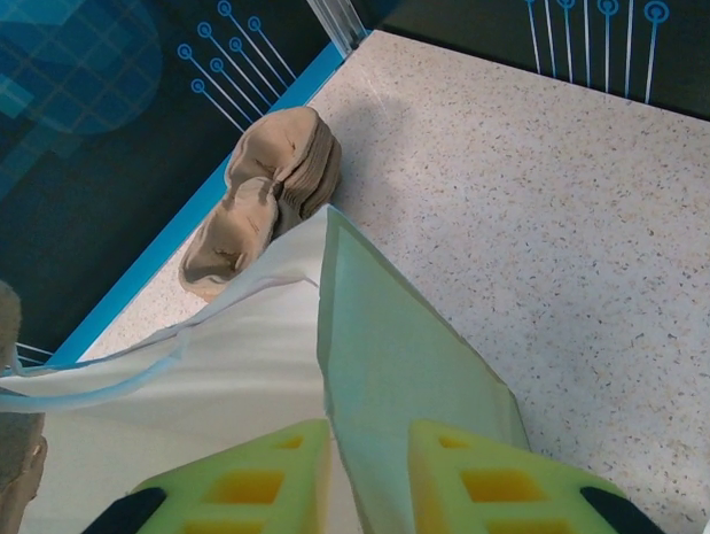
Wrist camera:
1. In this picture, how far from the camera is the surface at column 702, row 82, in millimeters? No need to be exact. Reply in plain English.
From the viewpoint of this photo, the surface at column 702, row 82 is 332mm away.
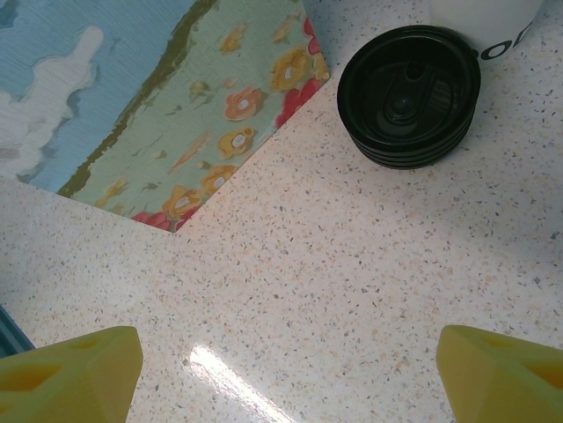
2. In this picture, how far from the camera is the surface at column 325, row 18, in millimeters? No need to be exact. Reply in plain English.
From the viewpoint of this photo, the surface at column 325, row 18 is 333mm away.
